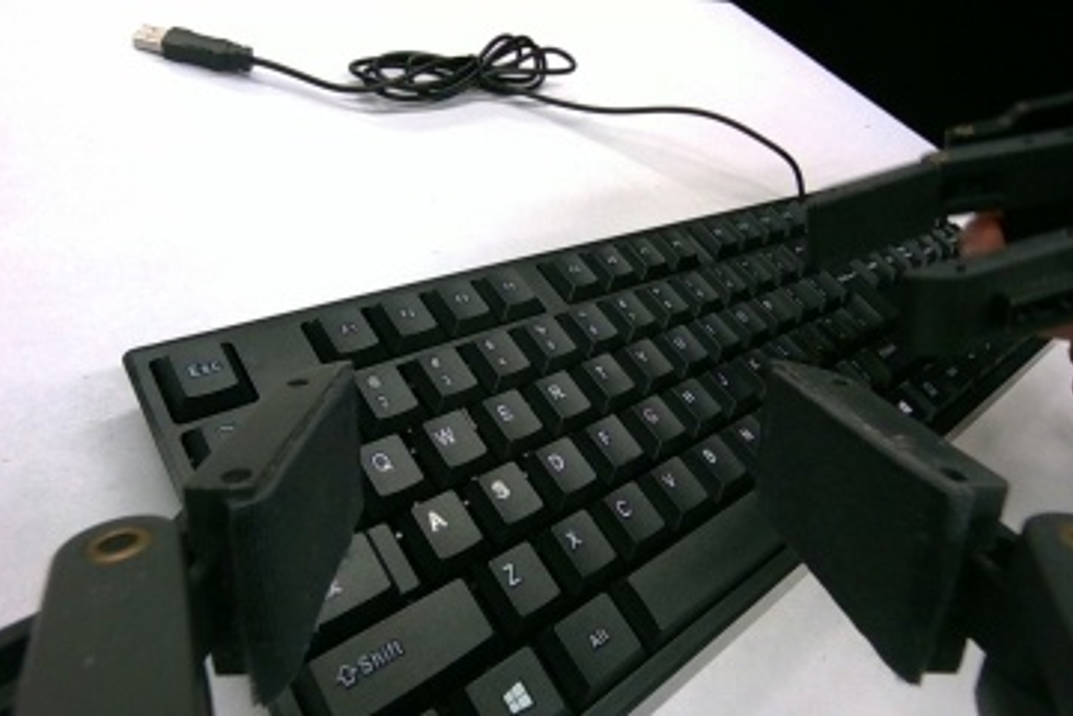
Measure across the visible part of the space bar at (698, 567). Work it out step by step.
Physical size ≈ 1.6 cm
Edges: (681, 545), (720, 597)
Size in the image = √((720 − 681)² + (597 − 545)²) = 65 px
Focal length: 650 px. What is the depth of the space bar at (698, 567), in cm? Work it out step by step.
Distance from the camera = focal length × physical size ÷ size in the image = 650 × 1.6 ÷ 65 = 16.0 cm
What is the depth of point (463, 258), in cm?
24.6
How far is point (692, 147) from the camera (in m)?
0.38
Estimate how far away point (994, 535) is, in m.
0.07
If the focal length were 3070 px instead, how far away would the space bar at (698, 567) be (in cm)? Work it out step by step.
Distance from the camera = focal length × physical size ÷ size in the image = 3070 × 1.6 ÷ 65 = 75.6 cm
